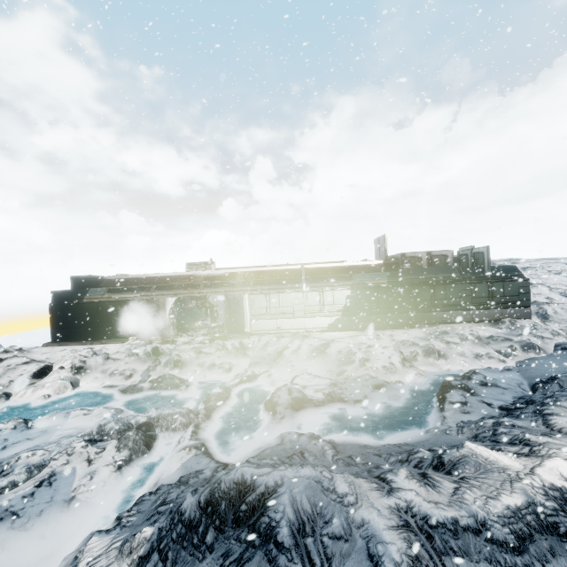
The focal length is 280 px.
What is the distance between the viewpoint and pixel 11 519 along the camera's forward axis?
229 inches

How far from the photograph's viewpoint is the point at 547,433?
6.04 meters

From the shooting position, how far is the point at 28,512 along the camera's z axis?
596 centimetres

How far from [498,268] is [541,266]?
27.0 metres

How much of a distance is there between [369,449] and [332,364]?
6599mm

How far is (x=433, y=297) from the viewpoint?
1842 centimetres

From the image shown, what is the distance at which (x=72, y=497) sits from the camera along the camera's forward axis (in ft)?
20.8

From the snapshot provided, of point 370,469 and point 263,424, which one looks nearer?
point 370,469

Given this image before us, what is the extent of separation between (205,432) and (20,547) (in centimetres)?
443

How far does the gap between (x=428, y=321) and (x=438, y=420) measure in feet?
35.4

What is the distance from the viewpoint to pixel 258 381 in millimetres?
13203

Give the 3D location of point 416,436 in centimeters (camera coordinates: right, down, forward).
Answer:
(383, 439, 814)

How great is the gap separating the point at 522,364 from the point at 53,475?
57.8 feet

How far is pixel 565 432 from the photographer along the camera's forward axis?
19.7 feet

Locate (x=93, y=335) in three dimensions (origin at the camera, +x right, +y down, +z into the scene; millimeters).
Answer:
(-13364, 3645, 19938)

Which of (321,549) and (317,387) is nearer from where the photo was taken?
(321,549)

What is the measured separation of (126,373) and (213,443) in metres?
8.12

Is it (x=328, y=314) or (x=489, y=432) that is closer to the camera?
(x=489, y=432)

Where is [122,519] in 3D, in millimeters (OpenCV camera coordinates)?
(-3126, 4590, 5512)

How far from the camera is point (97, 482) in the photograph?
680 cm

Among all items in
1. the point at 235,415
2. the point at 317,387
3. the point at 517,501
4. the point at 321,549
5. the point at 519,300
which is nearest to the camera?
the point at 321,549

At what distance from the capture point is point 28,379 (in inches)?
542

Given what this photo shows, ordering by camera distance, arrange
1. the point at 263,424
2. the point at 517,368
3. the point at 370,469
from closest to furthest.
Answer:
the point at 370,469 → the point at 263,424 → the point at 517,368
